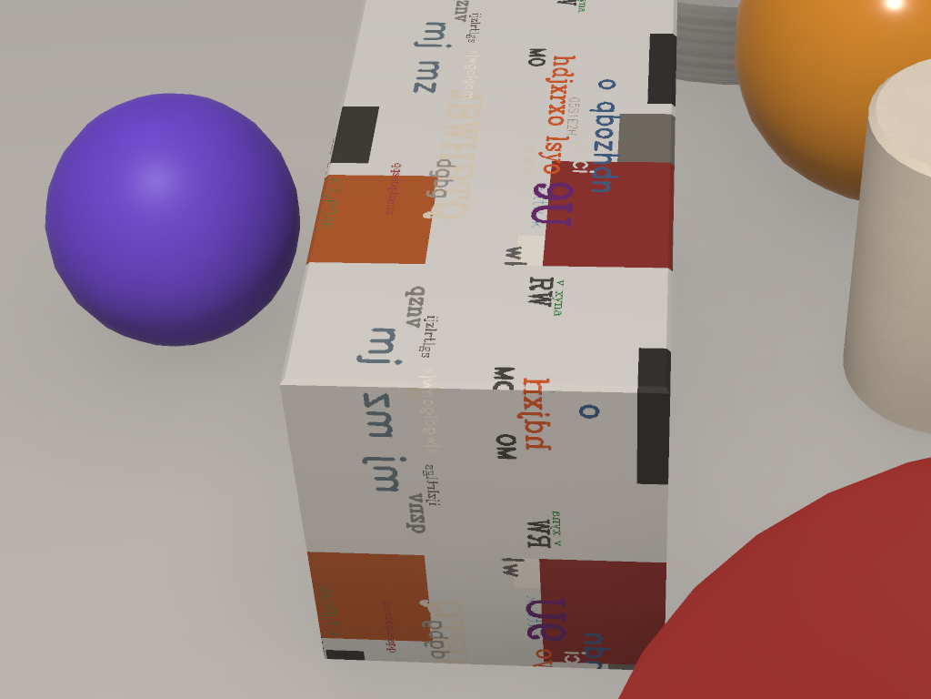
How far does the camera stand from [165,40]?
555 mm

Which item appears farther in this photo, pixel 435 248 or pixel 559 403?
pixel 435 248

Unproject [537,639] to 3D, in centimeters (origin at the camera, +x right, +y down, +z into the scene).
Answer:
(1.4, 5.5, 38.5)

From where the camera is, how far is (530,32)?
414 millimetres

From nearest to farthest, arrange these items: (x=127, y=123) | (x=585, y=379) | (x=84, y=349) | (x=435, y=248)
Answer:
(x=585, y=379), (x=435, y=248), (x=127, y=123), (x=84, y=349)

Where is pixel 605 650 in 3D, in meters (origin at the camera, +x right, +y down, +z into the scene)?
(0.027, 0.058, 0.385)

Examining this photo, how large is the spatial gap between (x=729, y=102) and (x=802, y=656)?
0.190 m

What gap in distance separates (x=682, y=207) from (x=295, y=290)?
97 millimetres

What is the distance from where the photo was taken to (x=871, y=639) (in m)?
0.379

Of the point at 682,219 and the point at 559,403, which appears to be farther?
the point at 682,219

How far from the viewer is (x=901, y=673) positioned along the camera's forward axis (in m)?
0.376

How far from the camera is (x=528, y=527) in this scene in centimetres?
36.3

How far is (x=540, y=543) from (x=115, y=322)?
0.125m

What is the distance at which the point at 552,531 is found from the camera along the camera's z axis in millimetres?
363

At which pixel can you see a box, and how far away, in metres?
(491, 337), 0.348 metres

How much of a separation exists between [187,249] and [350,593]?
0.295 feet

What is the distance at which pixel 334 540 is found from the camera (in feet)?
1.214

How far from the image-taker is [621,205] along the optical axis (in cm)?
37.2
